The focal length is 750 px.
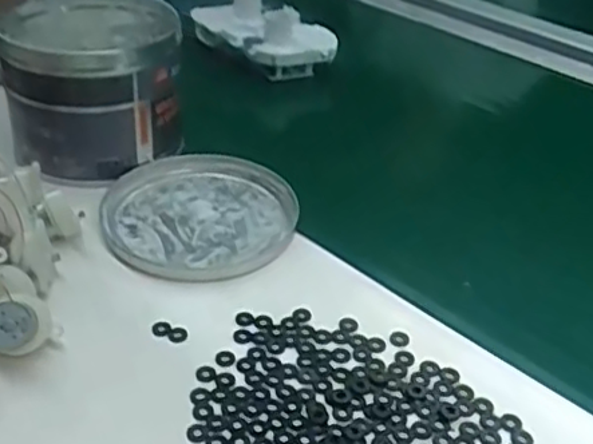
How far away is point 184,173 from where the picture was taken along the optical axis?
0.55 metres

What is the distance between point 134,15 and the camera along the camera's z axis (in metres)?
0.58

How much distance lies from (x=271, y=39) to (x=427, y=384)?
42.3 cm

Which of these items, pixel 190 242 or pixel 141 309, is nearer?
pixel 141 309

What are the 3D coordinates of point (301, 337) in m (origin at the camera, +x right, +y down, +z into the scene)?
(0.003, 0.065, 0.420)

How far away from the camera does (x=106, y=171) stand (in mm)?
529

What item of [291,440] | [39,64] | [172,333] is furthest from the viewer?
[39,64]

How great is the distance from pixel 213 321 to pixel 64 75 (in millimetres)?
195

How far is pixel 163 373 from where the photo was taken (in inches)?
15.25

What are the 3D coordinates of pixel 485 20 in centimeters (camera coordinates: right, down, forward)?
(21.4, -22.9, 85.6)

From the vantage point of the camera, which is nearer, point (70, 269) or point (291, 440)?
point (291, 440)

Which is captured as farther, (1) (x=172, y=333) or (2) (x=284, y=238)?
(2) (x=284, y=238)

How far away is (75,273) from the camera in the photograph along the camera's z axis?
0.45 m

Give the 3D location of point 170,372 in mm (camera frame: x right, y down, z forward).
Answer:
(-66, 79, 389)

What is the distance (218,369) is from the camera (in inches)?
15.54

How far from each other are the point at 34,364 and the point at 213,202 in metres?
0.18

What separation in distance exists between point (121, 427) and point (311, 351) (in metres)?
0.11

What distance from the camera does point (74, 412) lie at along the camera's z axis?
0.37 metres

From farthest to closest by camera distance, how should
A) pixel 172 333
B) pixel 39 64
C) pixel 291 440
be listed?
pixel 39 64, pixel 172 333, pixel 291 440

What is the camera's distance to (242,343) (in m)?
0.41

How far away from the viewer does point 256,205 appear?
0.53m

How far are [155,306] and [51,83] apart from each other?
0.577 ft

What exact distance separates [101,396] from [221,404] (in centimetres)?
6.3
